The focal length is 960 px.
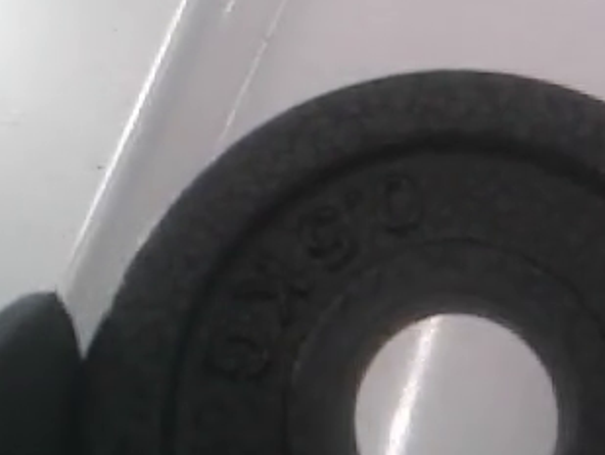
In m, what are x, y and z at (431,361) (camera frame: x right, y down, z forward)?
(0.014, 0.015, 0.107)

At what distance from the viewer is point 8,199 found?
256mm

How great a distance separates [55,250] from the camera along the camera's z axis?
0.244 metres

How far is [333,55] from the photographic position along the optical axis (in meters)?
0.210

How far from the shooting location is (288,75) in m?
0.216

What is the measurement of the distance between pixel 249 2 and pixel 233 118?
2.8 cm

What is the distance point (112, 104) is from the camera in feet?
0.796

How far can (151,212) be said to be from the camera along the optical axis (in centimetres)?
23.0

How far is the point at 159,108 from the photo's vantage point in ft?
0.768

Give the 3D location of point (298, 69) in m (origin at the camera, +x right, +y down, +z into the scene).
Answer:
(-0.001, -0.035, 0.214)

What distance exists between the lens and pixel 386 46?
0.204 metres

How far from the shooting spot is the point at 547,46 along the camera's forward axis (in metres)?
0.183

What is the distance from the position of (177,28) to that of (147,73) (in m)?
0.013

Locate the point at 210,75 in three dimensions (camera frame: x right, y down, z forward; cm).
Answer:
(-2.1, -3.5, 22.7)
